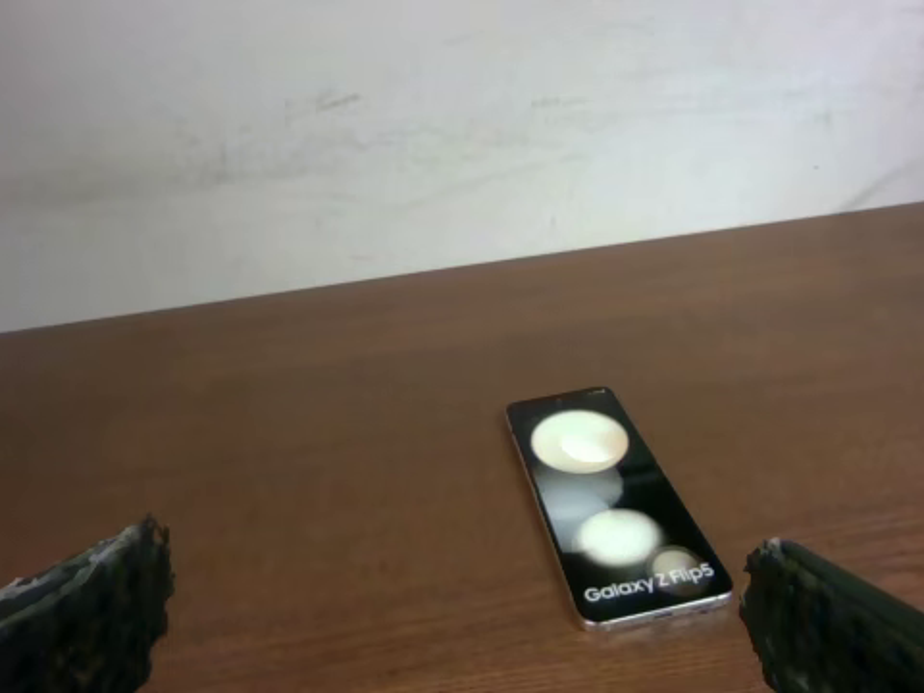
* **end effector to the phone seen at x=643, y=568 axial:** 14.3 cm
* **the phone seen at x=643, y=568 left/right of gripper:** right
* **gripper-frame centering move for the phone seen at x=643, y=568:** right 8.0 cm / down 14.6 cm
